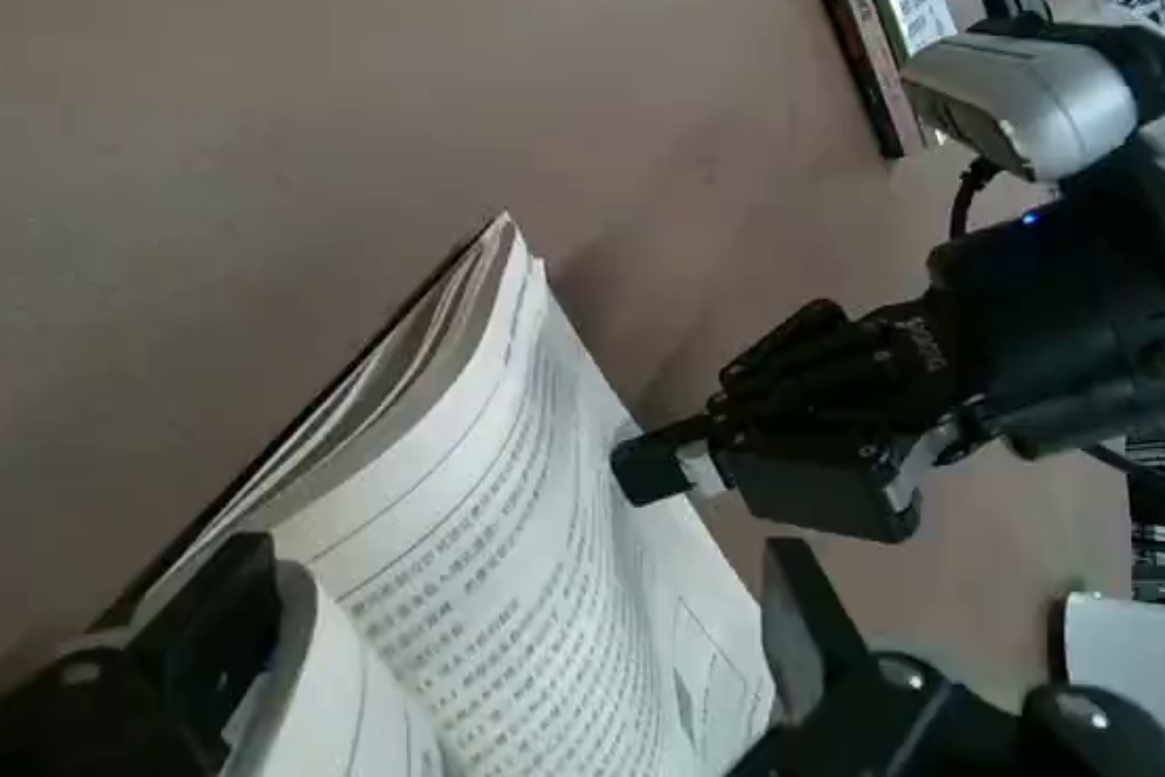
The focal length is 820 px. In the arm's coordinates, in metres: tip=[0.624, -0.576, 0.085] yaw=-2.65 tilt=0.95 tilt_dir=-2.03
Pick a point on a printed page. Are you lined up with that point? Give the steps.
Printed page: pixel (329, 712)
Spot straight below the gripper: (361, 554)
Gap right in the picture ≈ -0.020 m
Gap up in the picture ≈ -0.029 m
Picture right, in the arm's axes = (cos(yaw), sin(yaw)) = (cos(-2.65), sin(-2.65)) = (-0.882, -0.472)
Picture up, in the arm's axes = (-sin(yaw), cos(yaw)) = (0.472, -0.882)
Move = gap right × picture right + gap up × picture up = -0.020 × (-0.882, -0.472) + (-0.029) × (0.472, -0.882) = (0.004, 0.035) m
Goal = tip + move = (0.624, -0.576) + (0.004, 0.035) = (0.628, -0.541) m
Distance to move = √(0.004² + 0.035²) = 0.035 m
Lined up (within 0.02 m)? 0.035 ≥ 0.02, so no
